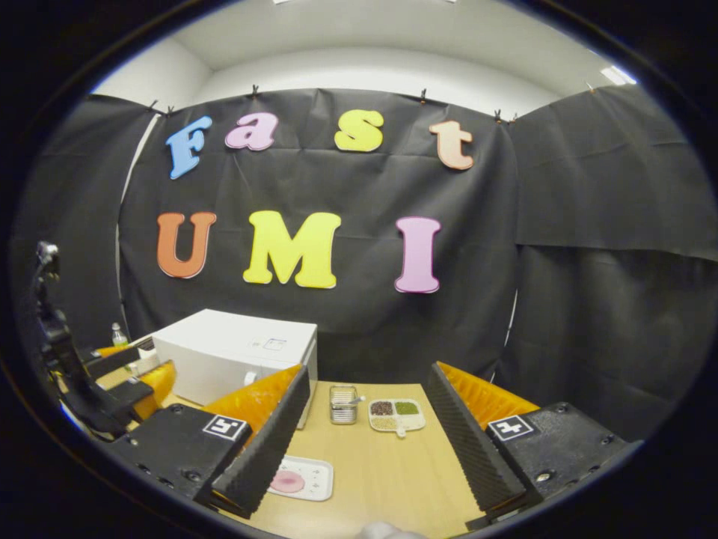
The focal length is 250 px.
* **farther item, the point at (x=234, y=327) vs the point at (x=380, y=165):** The point at (x=380, y=165)
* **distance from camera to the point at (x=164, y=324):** 0.80 m
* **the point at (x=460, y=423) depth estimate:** 0.08 m
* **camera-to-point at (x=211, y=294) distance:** 0.82 m
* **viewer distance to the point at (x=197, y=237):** 0.79 m
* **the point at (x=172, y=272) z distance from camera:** 0.79 m
